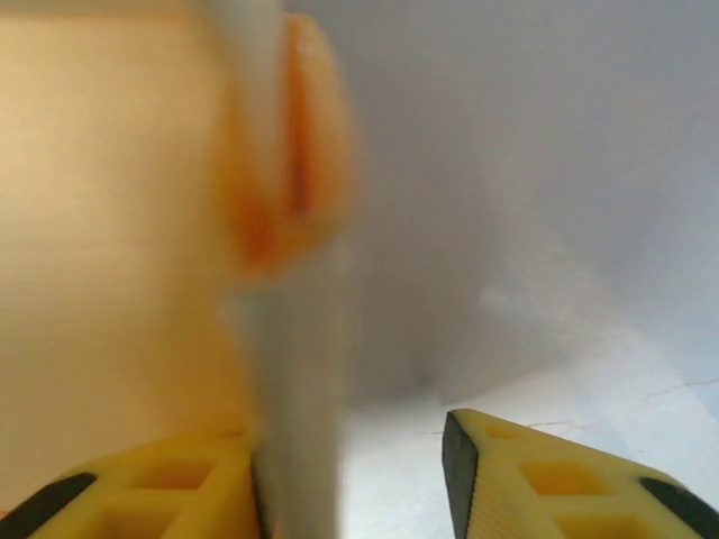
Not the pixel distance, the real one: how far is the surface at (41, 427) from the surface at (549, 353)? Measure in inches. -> 4.0 in.
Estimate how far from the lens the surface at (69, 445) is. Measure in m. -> 0.088 m.
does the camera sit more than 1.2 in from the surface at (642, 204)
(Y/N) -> Y.
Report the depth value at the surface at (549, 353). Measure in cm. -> 9.1 cm.
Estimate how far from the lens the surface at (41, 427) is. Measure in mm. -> 82 mm.
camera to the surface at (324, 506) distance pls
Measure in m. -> 0.105 m.
